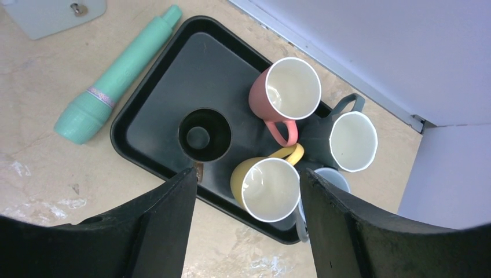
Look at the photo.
(1) How far sideways must you move the gripper to be aligned with the pink mug at (285, 92) in cm? Roughly is fine.
Solution: Right: 6cm.
(2) For alignment with the black tray at (206, 69), what lateral step should the arm take in cm? Roughly is fine.
Solution: Left: 7cm.
(3) Tell the distance of the fingers tips to the yellow mug at (264, 179). Answer in cm. Roughly is fine.
Solution: 25cm.
